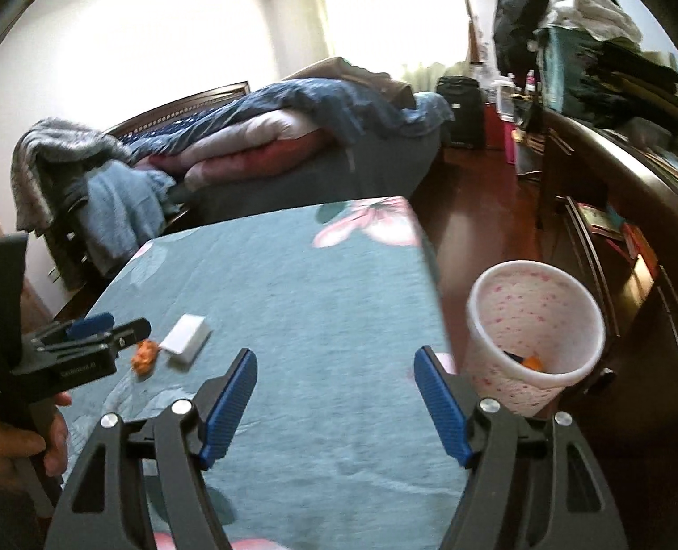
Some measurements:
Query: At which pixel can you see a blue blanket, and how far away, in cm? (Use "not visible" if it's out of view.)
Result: (334, 104), 54.4 cm
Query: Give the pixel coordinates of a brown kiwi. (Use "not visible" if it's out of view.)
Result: not visible
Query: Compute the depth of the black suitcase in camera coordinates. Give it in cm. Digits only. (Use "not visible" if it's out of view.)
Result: 205.6
